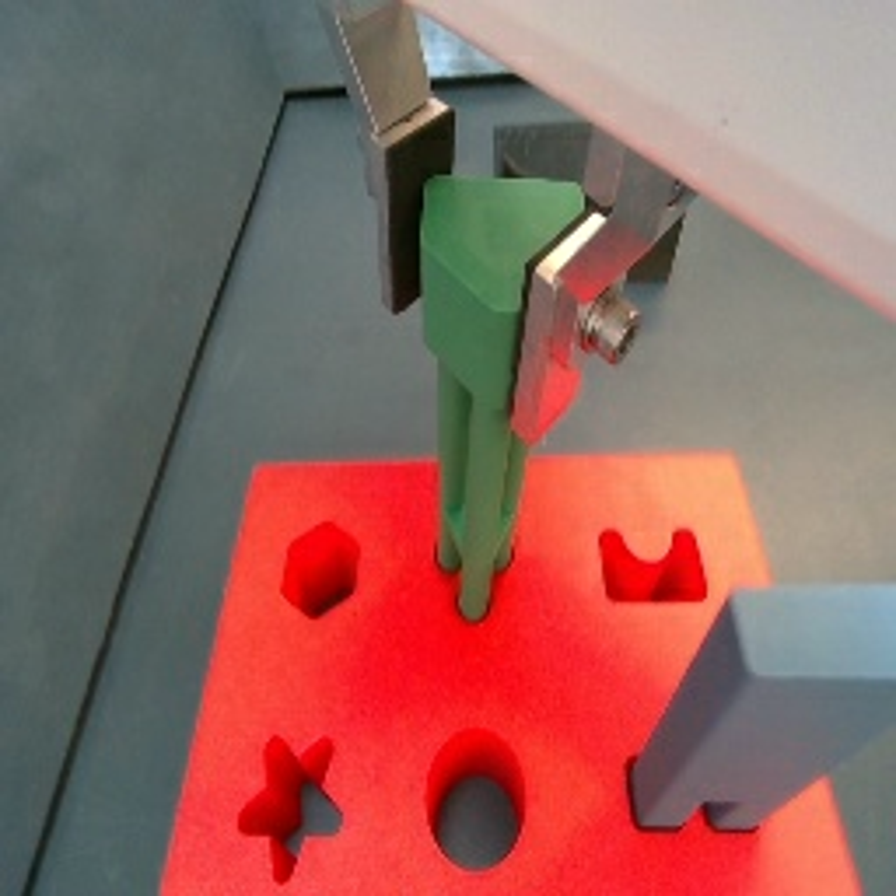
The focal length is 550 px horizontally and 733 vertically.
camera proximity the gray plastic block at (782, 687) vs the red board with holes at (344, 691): the gray plastic block
